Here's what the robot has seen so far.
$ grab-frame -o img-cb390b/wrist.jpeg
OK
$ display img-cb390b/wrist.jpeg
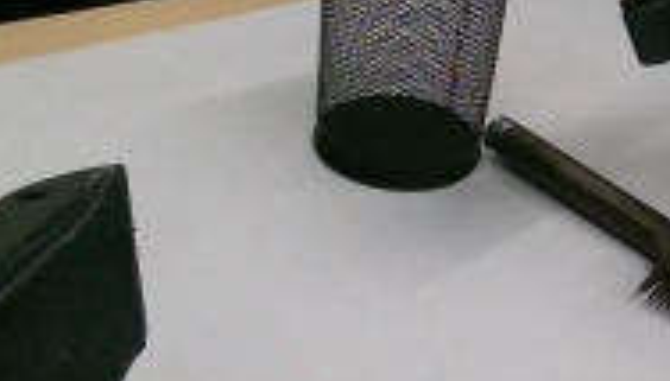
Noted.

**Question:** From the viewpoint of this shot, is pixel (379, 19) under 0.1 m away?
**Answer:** nope

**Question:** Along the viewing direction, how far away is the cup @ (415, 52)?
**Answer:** Maybe 0.317 m.

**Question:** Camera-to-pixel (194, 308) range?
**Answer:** Depth: 0.288 m.

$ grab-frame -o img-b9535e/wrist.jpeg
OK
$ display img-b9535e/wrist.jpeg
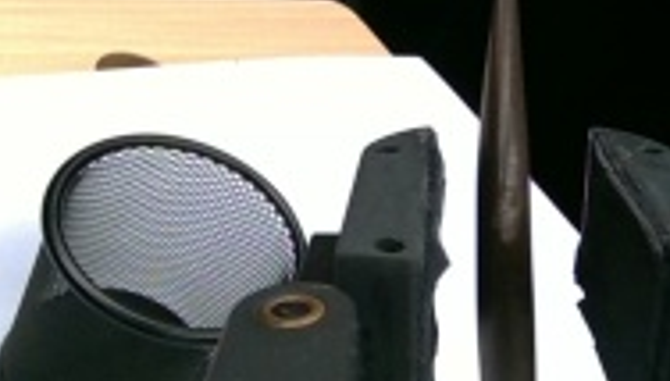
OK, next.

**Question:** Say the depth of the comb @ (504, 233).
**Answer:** The camera is 0.098 m from the comb @ (504, 233).

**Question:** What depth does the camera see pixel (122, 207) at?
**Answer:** Depth: 0.310 m.

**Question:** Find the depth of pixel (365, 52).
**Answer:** Around 0.662 m.

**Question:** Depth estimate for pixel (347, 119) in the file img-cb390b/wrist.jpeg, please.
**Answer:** I'd estimate 0.347 m.

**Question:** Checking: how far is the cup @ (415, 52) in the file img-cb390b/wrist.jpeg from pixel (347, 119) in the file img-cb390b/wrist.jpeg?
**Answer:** Straight line: 0.048 m.

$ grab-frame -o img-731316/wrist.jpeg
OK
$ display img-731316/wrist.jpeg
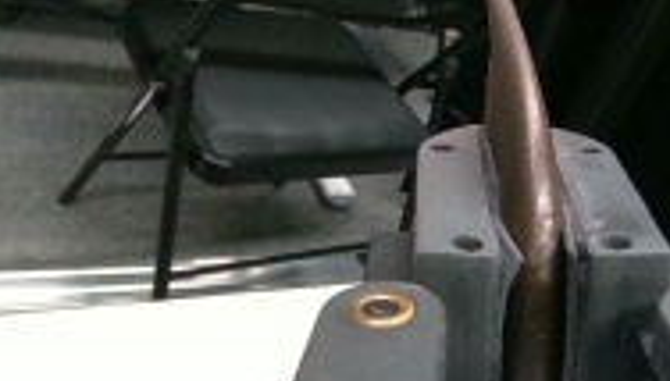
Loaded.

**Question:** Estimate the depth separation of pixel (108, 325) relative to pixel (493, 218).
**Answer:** Around 0.373 m deeper.

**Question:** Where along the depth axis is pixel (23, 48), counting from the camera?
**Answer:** I'd say 1.835 m.

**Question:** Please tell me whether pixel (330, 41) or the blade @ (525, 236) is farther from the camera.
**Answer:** Pixel (330, 41) is further.

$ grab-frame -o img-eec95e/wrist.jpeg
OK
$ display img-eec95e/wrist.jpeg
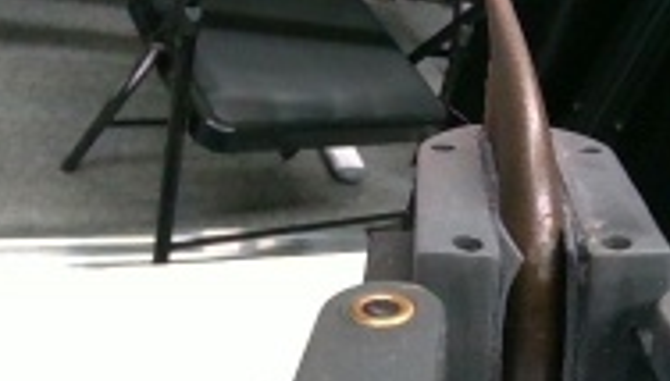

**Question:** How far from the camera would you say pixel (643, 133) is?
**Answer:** Estimated at 1.389 m.

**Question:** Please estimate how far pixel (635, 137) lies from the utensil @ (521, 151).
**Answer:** I get 1.420 m.

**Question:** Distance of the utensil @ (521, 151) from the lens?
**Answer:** I'd estimate 0.096 m.

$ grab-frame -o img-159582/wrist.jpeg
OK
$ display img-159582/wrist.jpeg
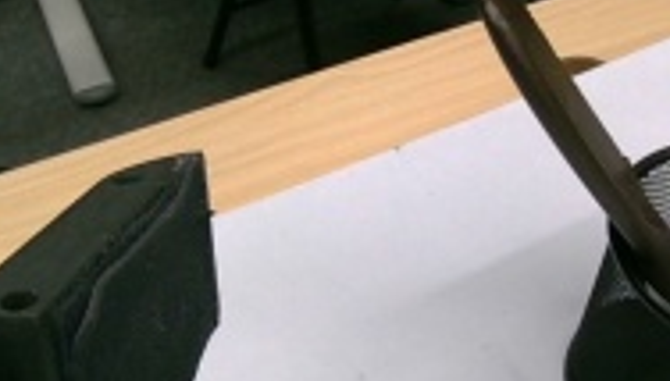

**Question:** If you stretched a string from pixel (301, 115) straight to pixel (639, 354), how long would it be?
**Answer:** Looks like 0.262 m.

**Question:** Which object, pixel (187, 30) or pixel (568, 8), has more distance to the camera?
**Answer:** Pixel (187, 30) is more distant.

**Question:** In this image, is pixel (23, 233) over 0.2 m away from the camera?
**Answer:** yep

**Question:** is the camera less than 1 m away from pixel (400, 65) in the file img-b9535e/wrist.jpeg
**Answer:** yep

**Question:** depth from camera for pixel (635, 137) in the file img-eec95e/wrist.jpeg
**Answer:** Roughly 1.402 m.

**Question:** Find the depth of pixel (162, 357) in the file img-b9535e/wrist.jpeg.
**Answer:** Estimated at 0.259 m.

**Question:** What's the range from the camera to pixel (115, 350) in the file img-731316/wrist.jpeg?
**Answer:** Roughly 0.453 m from the viewpoint.

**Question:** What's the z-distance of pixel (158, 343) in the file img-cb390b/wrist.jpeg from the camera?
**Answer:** 0.274 m, roughly.

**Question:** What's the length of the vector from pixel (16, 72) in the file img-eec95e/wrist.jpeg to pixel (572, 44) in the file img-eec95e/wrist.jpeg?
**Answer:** That's roughly 1.069 m.

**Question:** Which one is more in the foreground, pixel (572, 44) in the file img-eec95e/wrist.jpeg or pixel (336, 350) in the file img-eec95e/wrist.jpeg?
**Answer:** It looks like pixel (336, 350) in the file img-eec95e/wrist.jpeg is nearer.

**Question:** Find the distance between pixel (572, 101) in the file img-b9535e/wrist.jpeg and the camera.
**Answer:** Looks like 1.279 m.

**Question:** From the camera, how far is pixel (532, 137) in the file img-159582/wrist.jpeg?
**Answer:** Its depth is about 0.408 m.

